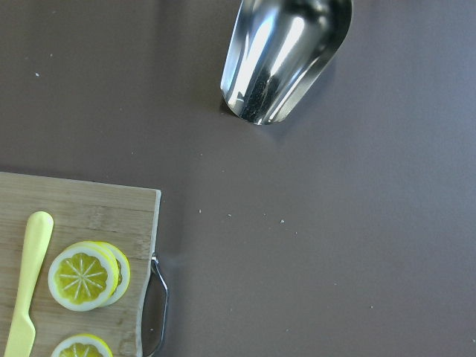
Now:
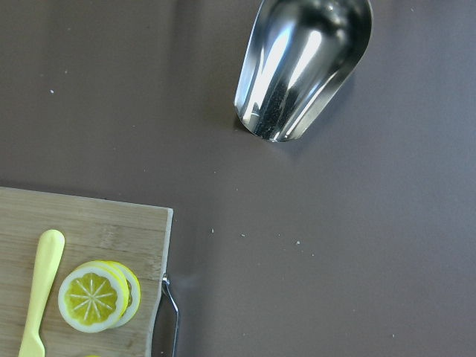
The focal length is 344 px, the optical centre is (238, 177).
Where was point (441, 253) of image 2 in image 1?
[415, 230]
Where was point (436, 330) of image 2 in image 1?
[410, 301]
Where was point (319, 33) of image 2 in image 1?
[302, 19]
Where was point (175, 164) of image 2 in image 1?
[162, 147]
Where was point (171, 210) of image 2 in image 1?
[159, 191]
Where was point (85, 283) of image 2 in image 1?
[75, 263]
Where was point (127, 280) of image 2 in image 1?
[117, 259]
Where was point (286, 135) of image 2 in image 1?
[270, 118]
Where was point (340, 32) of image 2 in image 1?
[322, 18]
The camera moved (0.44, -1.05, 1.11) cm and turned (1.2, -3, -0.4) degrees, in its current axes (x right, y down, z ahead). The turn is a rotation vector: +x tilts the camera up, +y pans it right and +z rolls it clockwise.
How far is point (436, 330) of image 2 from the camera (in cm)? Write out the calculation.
In image 1: (410, 301)
Lens distortion: small
Without the rotation = (410, 301) rotated by (-1.2, 3, 0.4) degrees = (434, 314)
Shift in y = 314 - 330 = -16 px
Pixels from centre = 314 - 177 = 137 px
Depth = (focal length * move down - pixels from centre * move ahead) / shift = (344 * (-1.05) - 137 * 1.11) / (-16) = (-361.2 - 152.07) / (-16) = -513.27 / (-16) = 32.1 cm
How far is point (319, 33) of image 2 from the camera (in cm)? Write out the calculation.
In image 1: (302, 19)
Lens distortion: small
Without the rotation = (302, 19) rotated by (-1.2, 3, 0.4) degrees = (321, 26)
Shift in y = 26 - 33 = -7 px, too small to triangulate
Estimated depth ~ 30.6 cm
